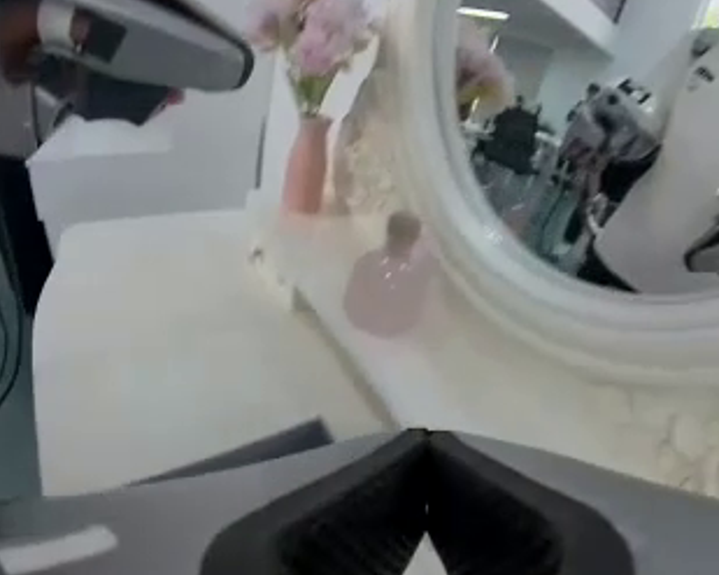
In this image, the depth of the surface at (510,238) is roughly 0.311 m.
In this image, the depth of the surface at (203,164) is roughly 0.889 m.
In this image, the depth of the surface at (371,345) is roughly 0.323 m.
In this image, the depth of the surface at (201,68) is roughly 0.144 m.
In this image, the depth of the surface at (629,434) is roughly 0.207 m.
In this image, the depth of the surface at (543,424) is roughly 0.268 m.
